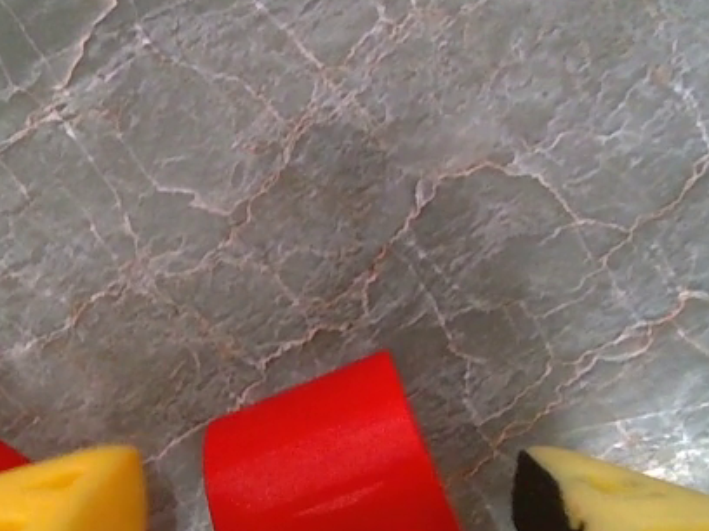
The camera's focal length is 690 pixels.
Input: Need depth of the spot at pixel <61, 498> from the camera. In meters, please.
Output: 0.076 m
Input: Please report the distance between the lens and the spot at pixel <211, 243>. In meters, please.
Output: 0.108 m
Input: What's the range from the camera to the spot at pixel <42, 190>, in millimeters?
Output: 107 mm
